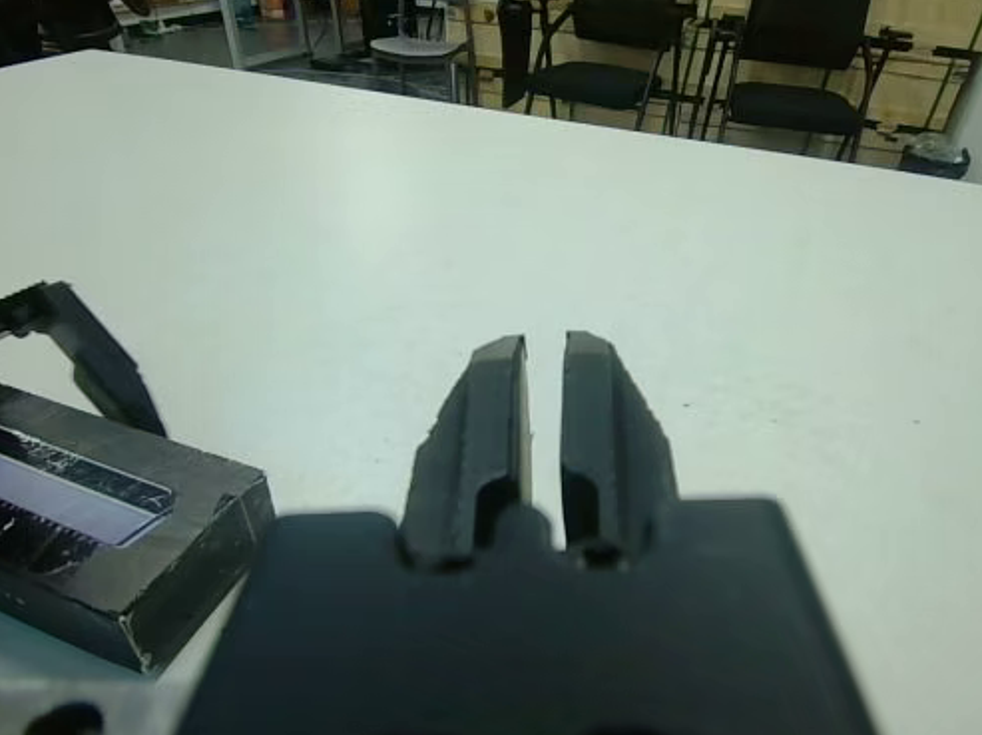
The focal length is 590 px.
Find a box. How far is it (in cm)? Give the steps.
Pixel: (104, 532)
Endpoints: (28, 623), (100, 418)
Apparent size = √((100 - 28)² + (623 - 418)²) = 217 px
Actual size ≈ 6.4 cm
Distance = focal length × actual size / apparent size = 590 × 6.4 / 217 = 17.4 cm
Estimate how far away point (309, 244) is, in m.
0.364
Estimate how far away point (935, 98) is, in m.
2.386
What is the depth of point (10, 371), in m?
0.255
